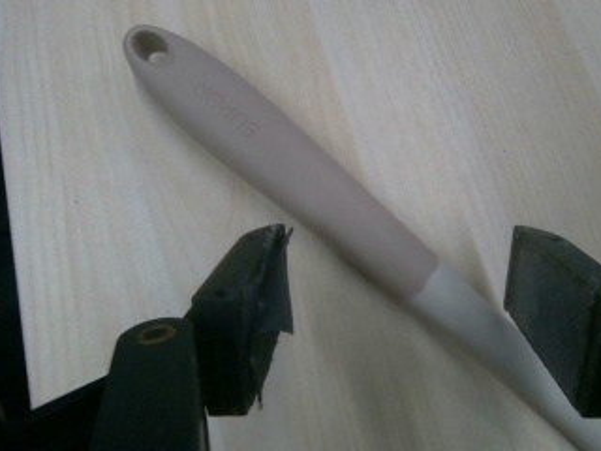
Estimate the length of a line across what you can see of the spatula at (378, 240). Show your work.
Actual size: about 1.9 cm
Edge pixels: (356, 269), (397, 217)
Apparent size = sqrt((397 - 356)^2 + (269 - 217)^2) = 66 px
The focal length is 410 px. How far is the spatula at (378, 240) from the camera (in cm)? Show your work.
Depth = focal length * actual size / apparent size = 410 * 1.9 / 66 = 11.8 cm
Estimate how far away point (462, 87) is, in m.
0.131
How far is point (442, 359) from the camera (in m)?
0.116
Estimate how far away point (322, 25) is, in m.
0.135
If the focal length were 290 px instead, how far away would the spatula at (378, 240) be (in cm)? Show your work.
Depth = focal length * actual size / apparent size = 290 * 1.9 / 66 = 8.3 cm
